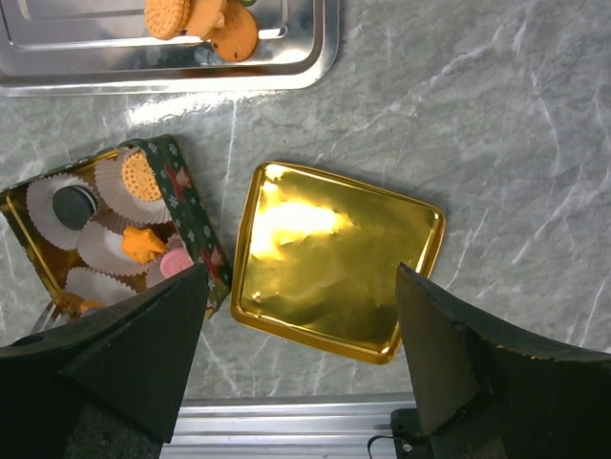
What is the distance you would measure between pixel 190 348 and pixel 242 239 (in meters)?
0.241

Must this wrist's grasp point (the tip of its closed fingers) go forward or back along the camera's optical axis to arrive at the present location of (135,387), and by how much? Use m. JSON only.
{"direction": "back", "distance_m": 0.059}

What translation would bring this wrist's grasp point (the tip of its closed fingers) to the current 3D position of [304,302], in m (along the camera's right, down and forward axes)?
(-0.003, 0.058, 0.234)

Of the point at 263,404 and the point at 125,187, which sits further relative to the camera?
the point at 263,404

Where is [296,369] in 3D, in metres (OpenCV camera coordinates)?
(-0.018, 0.158, 0.417)

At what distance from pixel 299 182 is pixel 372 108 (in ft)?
0.294

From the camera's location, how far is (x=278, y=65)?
311 millimetres

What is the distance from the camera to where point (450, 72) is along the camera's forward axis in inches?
11.52

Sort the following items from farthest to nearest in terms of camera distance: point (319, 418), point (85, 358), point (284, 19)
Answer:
1. point (319, 418)
2. point (284, 19)
3. point (85, 358)

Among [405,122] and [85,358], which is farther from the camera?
[405,122]

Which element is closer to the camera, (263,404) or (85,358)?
(85,358)

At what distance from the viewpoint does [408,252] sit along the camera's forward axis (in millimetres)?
346

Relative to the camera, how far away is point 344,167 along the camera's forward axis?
13.09 inches

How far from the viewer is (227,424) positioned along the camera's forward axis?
462mm

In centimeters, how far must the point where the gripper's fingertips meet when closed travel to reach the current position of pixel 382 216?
20.3

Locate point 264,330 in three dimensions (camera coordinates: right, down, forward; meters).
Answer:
(-0.049, 0.106, 0.388)

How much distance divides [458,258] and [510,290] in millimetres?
57

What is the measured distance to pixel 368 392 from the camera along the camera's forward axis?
1.346 ft

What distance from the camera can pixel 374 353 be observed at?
1.267 feet

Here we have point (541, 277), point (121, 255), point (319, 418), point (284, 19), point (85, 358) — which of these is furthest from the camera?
point (319, 418)

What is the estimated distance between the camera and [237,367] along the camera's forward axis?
0.431 meters

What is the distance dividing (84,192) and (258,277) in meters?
0.192

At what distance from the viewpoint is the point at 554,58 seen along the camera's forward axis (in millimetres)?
278

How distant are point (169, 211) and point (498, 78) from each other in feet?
0.935

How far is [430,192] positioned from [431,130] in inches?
2.08

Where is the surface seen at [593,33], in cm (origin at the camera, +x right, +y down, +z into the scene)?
(20.3, -14.0, 26.9)

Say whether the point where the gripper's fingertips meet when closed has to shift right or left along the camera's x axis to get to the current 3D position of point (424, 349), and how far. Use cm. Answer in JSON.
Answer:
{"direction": "right", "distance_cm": 3.8}
